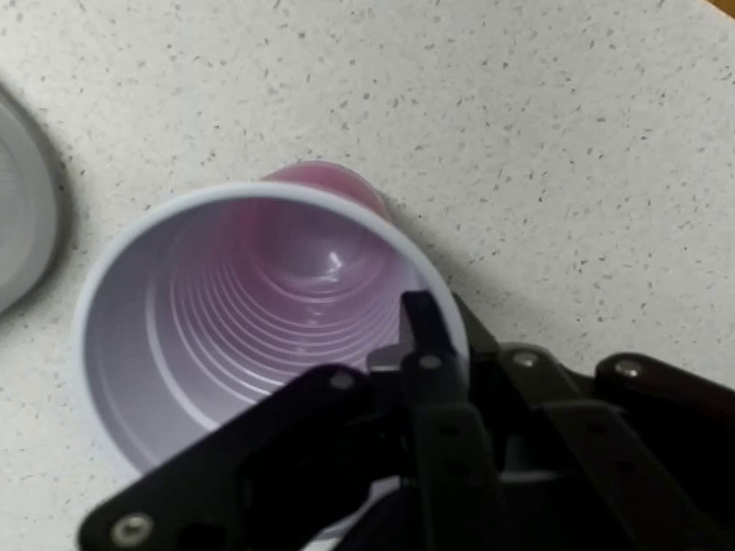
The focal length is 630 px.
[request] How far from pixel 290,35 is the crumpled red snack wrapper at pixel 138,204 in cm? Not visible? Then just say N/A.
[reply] N/A
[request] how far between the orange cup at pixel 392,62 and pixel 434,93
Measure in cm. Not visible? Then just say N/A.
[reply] N/A
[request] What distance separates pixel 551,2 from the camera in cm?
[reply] 24.5 cm
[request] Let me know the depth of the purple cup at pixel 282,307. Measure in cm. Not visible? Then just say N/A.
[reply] 23.9 cm
